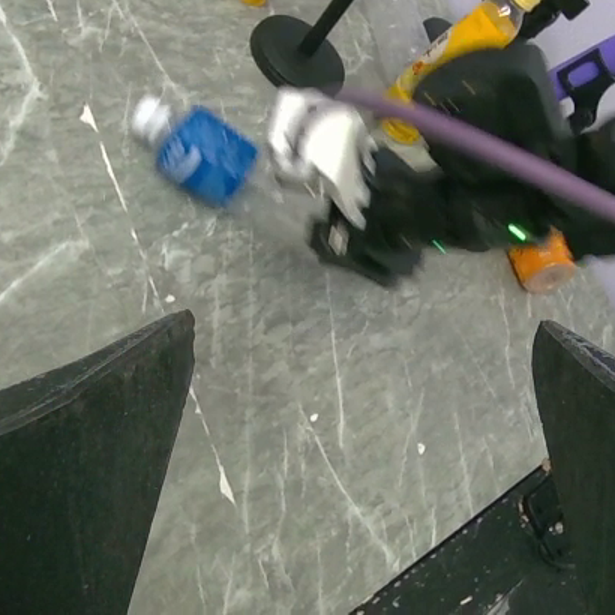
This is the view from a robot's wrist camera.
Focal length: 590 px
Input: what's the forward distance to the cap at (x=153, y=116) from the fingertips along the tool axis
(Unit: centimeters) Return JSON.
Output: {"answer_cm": 32}
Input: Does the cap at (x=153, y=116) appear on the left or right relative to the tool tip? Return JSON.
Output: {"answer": "left"}
